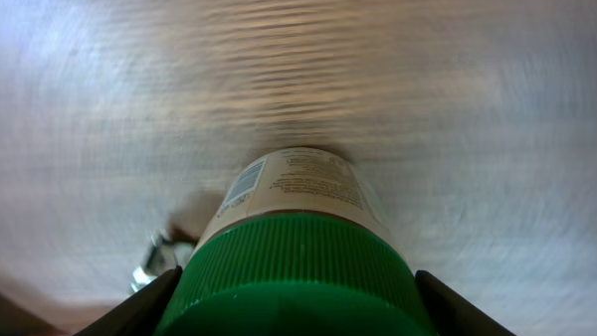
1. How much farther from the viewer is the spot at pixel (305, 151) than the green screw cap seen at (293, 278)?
0.074 metres.
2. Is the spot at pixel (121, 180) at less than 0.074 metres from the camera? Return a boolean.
False
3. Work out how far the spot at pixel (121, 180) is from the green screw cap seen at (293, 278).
0.117 metres.
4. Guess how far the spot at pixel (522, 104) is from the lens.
0.130 metres.
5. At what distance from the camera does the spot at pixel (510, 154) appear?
0.137 metres.
